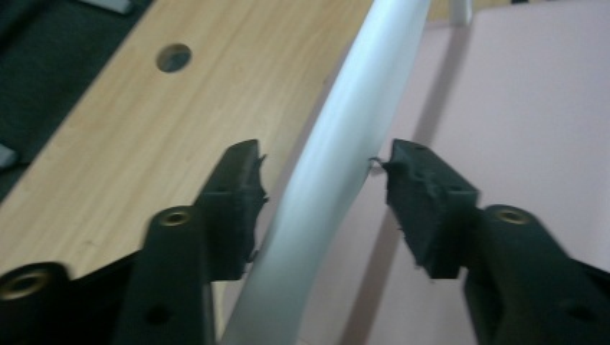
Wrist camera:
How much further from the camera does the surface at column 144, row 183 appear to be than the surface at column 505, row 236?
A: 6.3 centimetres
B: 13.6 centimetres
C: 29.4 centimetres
C
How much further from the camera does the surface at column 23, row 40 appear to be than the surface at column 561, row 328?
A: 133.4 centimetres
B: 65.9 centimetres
A
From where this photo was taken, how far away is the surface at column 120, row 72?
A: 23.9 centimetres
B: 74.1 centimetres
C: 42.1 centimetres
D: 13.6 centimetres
C
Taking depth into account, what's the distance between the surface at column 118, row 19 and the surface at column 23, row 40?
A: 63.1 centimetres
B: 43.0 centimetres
B
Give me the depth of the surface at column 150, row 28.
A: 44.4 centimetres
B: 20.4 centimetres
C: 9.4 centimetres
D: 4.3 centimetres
A
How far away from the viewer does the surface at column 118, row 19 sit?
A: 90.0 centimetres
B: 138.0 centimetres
B
